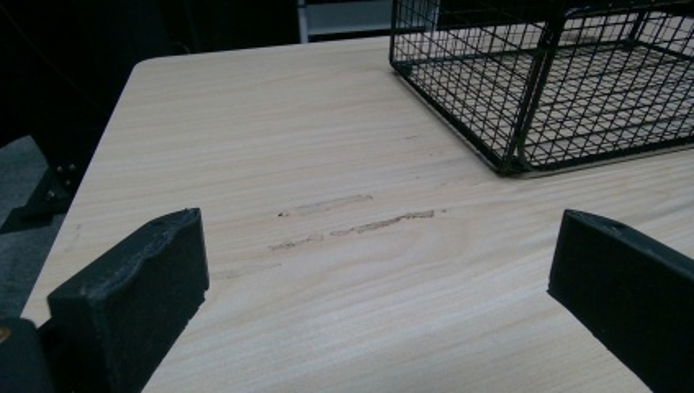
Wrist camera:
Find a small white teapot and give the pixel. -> not in view
What distance separates the spot at column 406, row 261 from the camera? -> roughly 179 mm
Find the basket and give the pixel. -> column 531, row 90
